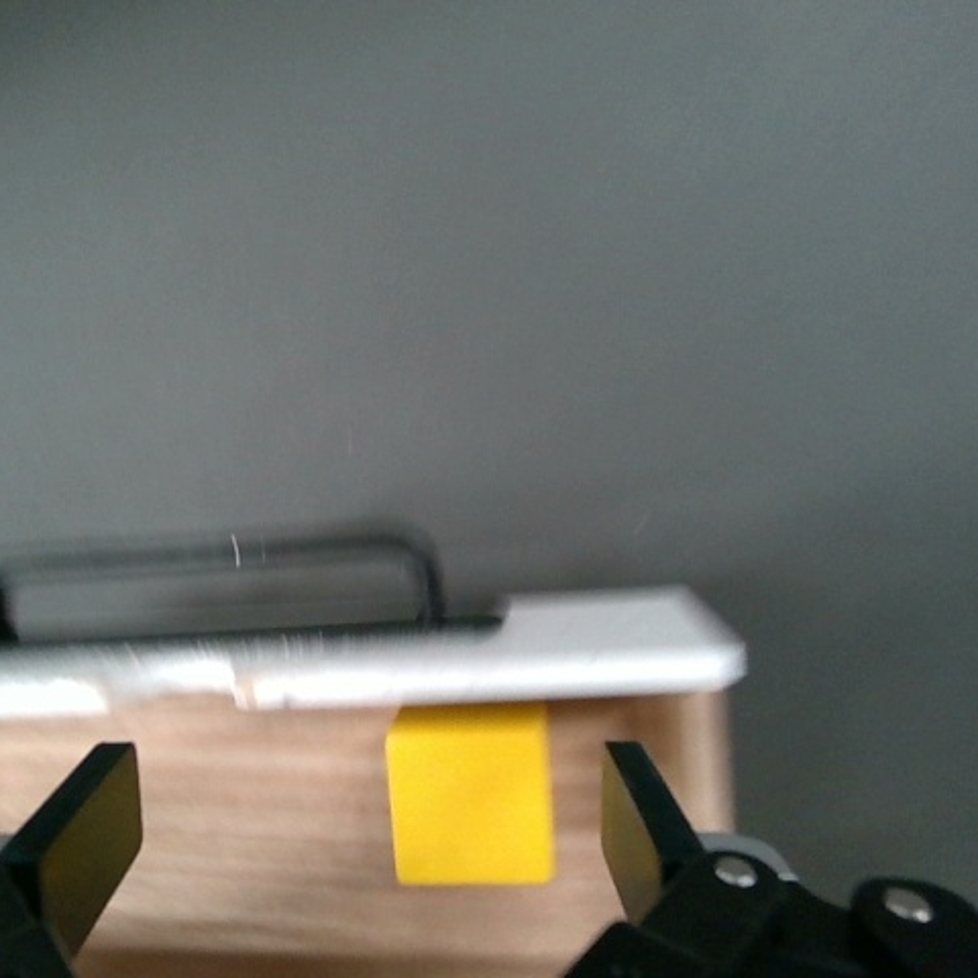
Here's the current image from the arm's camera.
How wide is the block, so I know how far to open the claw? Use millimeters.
56 millimetres.
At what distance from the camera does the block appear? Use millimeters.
271 millimetres.
